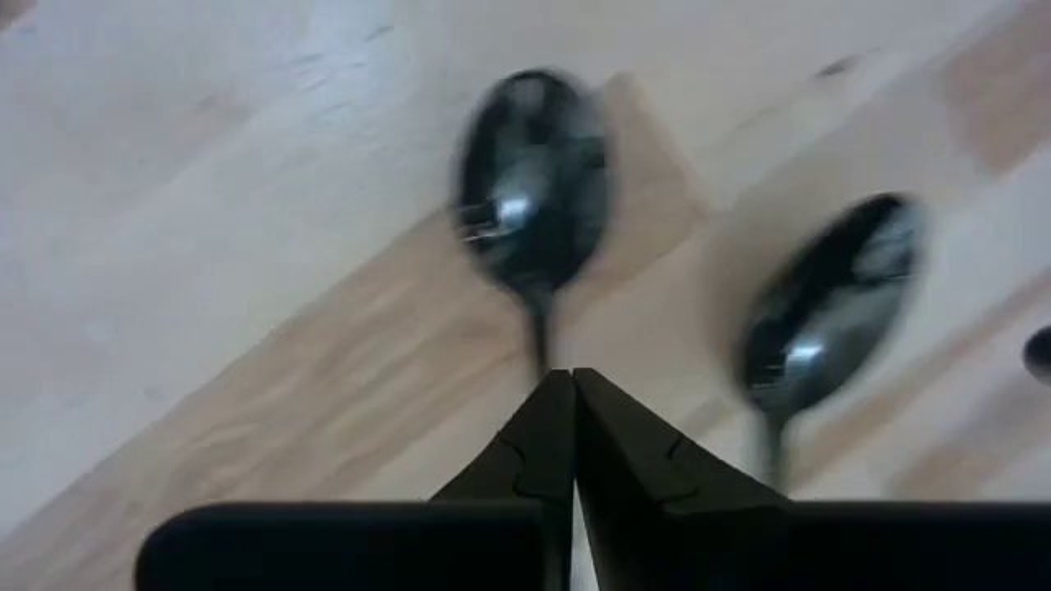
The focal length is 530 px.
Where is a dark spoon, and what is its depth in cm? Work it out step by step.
Position in the image: (826, 311)
Edge pixels: (758, 410), (901, 198)
Span in the image = sqrt((901 - 758)^2 + (410 - 198)^2) = 256 px
Real span ≈ 6.5 cm
Depth = focal length * real span / span in the image = 530 * 6.5 / 256 = 13.5 cm
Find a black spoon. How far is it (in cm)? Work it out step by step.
Position in the image: (531, 206)
Edge pixels: (456, 210), (602, 233)
Span in the image = sqrt((602 - 456)^2 + (233 - 210)^2) = 148 px
Real span ≈ 3.5 cm
Depth = focal length * real span / span in the image = 530 * 3.5 / 148 = 12.5 cm
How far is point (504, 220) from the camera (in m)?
0.122
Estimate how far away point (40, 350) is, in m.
0.129
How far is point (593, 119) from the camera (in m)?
0.120
